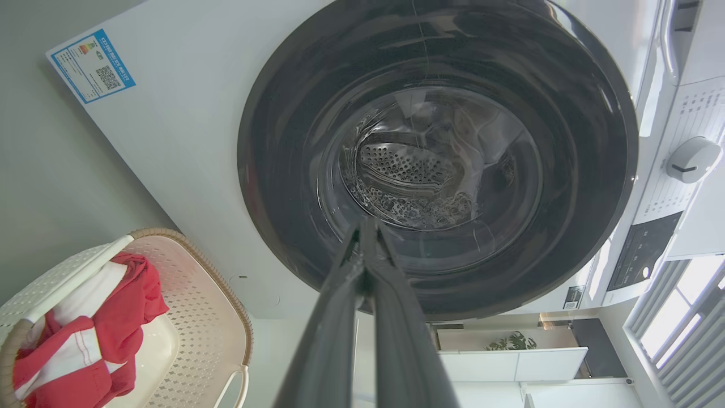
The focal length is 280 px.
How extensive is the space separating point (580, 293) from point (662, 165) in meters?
0.218

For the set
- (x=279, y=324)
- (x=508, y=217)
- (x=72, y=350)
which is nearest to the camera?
(x=72, y=350)

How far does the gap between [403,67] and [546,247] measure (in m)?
0.294

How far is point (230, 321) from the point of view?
0.469 metres

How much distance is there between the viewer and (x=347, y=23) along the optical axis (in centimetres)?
24.6

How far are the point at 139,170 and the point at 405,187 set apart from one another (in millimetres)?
409

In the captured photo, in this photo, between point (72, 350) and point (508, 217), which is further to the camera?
point (508, 217)

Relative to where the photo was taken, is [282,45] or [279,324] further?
[279,324]

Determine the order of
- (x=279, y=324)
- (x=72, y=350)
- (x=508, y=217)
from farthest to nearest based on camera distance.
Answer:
(x=279, y=324) > (x=508, y=217) > (x=72, y=350)

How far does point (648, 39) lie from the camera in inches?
9.28

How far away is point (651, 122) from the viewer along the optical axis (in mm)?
288

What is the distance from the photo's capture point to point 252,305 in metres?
0.580

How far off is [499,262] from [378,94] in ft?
0.983

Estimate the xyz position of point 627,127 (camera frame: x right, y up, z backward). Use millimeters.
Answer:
(250, 84, -250)

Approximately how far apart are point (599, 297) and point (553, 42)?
0.422 metres

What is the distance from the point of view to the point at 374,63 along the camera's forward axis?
26.0cm

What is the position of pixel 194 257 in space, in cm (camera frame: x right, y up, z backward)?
(-25.1, -6.2, -40.2)

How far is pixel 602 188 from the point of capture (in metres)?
0.290

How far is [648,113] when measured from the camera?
0.281m

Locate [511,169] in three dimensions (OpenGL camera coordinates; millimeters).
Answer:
(181, 57, -335)

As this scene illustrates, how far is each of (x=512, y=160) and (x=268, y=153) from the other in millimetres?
289

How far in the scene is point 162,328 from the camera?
0.461 meters

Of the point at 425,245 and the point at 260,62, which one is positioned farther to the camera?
the point at 425,245
